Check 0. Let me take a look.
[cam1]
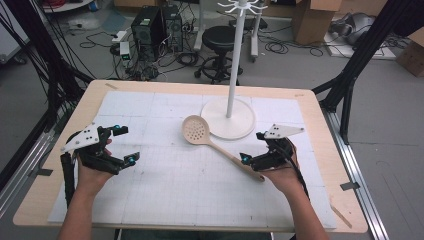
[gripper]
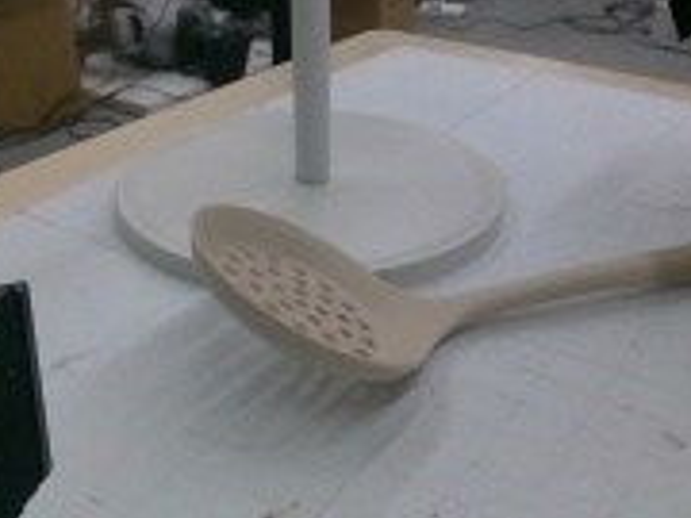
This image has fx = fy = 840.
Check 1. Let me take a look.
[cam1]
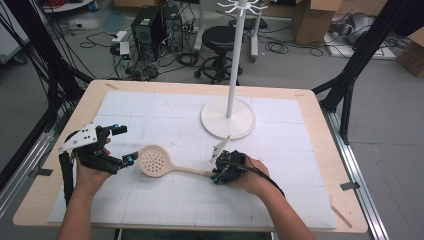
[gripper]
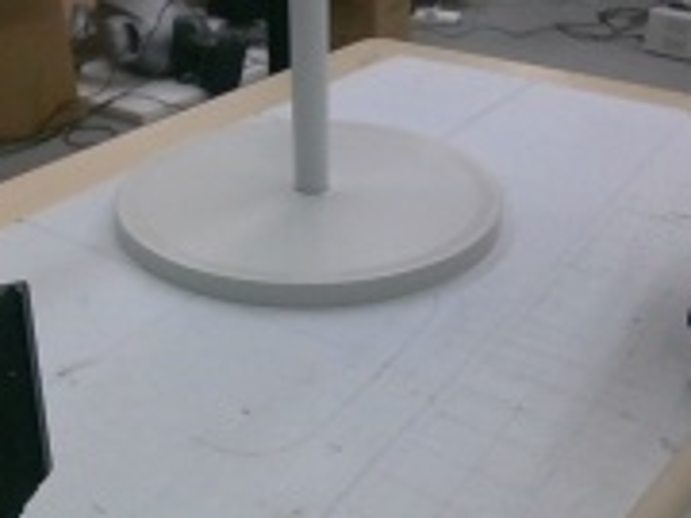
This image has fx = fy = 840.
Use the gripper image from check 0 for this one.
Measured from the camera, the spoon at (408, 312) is 0.35 metres away.
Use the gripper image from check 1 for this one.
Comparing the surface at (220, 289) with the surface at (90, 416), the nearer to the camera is the surface at (90, 416).
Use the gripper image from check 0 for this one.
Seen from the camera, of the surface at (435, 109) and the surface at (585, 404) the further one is the surface at (435, 109).
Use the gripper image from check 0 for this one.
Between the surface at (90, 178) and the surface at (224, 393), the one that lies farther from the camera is the surface at (90, 178).
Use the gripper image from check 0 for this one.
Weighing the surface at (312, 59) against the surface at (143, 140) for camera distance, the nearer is the surface at (312, 59).
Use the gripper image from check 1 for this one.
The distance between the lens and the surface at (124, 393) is 0.32 metres.
